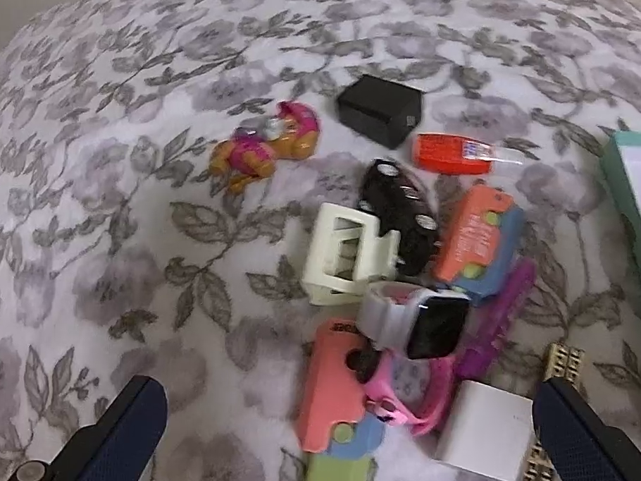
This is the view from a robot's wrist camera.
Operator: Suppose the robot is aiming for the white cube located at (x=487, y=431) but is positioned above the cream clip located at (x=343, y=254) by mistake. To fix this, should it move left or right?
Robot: right
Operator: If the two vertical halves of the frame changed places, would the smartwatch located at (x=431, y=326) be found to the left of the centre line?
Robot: yes
